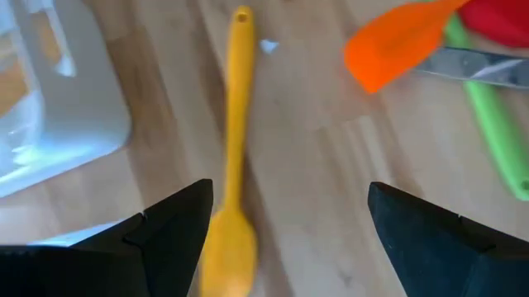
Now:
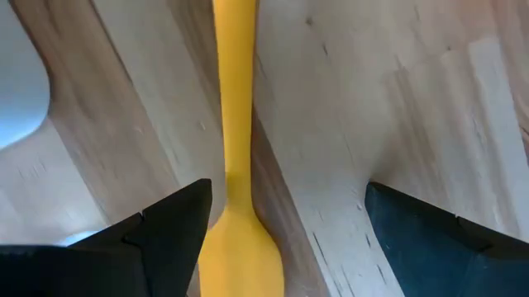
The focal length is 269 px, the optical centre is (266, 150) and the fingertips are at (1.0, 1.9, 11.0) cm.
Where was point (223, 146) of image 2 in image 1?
[226, 165]
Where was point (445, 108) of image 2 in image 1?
[347, 149]
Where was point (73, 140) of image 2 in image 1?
[136, 162]
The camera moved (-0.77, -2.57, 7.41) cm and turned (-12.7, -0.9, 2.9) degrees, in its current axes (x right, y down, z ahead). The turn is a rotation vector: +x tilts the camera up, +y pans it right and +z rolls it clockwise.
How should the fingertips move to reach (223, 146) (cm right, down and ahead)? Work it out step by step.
Same point in image 1: (226, 165)
Lens distortion: small
With the camera's turn undone = (226, 165) rotated by (12.7, 0.9, -2.9) degrees = (229, 107)
Parallax in y = 107 - 146 = -39 px
Pixels from centre = 107 - 150 = -43 px
Depth = (focal length * move down - pixels from centre * move ahead) / parallax = (269 * (-2.57) - (-43) * 7.41) / (-39) = (-691.33 - (-318.63)) / (-39) = -372.7 / (-39) = 9.6 cm
Right of the camera = (x - centre x) * depth / focal length = (223 - 266) * 9.6 / 269 = -1.5 cm
Down from the camera = (y - centre y) * depth / focal length = (146 - 150) * 9.6 / 269 = -0.1 cm
Offset = (right, down, depth) - fingertips = (-1.5, -0.1, 9.6) - (1.0, 1.9, 11.0) = (-2.5, -2.0, -1.4) cm
Would the fingertips close on that exact spot? no
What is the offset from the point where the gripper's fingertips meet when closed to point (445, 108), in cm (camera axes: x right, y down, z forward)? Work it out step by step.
Same point in image 1: (347, 149)
Lens distortion: small
With the camera's turn undone = (347, 149) rotated by (12.7, 0.9, -2.9) degrees = (352, 84)
Parallax in x = 352 - 445 = -93 px
Pixels from centre = 352 - 266 = 86 px
Depth = (focal length * move right - pixels from centre * move ahead) / parallax = (269 * (-0.77) - 86 * 7.41) / (-93) = (-207.13 - 637.26) / (-93) = -844.39 / (-93) = 9.1 cm
Right of the camera = (x - centre x) * depth / focal length = (445 - 266) * 9.1 / 269 = 6.1 cm
Down from the camera = (y - centre y) * depth / focal length = (108 - 150) * 9.1 / 269 = -1.4 cm
Offset = (right, down, depth) - fingertips = (6.1, -1.4, 9.1) - (1.0, 1.9, 11.0) = (5.1, -3.3, -1.9) cm
Would the fingertips close on that exact spot? no
